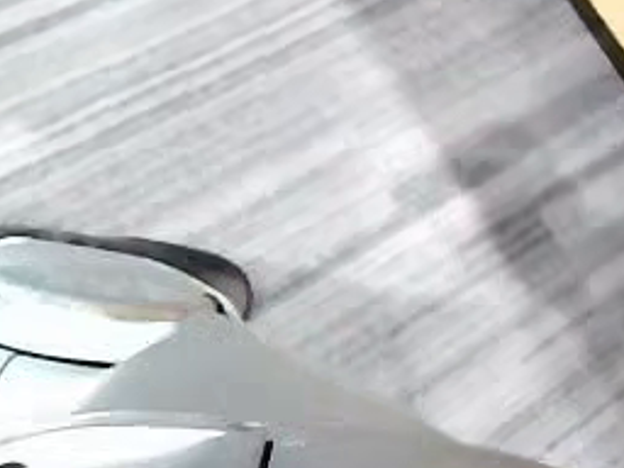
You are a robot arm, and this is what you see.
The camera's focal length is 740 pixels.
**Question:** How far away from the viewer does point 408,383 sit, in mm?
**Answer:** 527 mm

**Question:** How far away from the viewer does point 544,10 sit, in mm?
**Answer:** 579 mm

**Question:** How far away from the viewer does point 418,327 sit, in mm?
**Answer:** 534 mm

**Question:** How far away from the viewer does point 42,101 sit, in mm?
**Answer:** 574 mm

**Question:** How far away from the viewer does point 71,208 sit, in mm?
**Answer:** 553 mm

